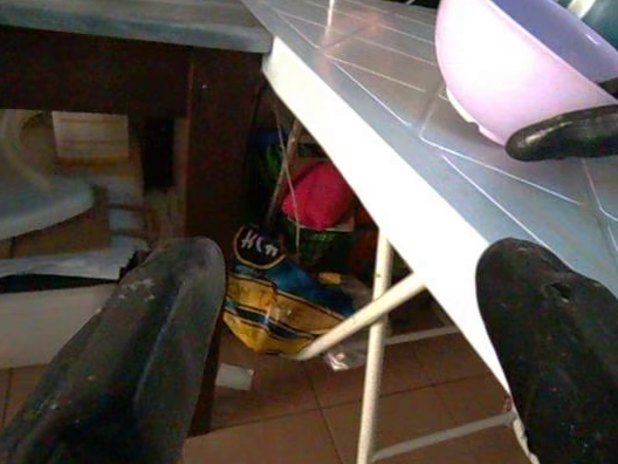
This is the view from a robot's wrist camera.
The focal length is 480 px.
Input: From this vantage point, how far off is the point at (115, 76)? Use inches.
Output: 17 inches or so.
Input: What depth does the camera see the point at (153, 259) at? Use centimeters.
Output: Roughly 8 centimeters from the viewpoint.
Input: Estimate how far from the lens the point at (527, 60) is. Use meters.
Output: It's about 0.23 meters away.
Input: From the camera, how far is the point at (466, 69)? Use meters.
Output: Somewhere near 0.26 meters.
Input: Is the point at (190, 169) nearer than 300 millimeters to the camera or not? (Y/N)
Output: N.
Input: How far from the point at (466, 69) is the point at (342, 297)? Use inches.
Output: Roughly 26 inches in a straight line.
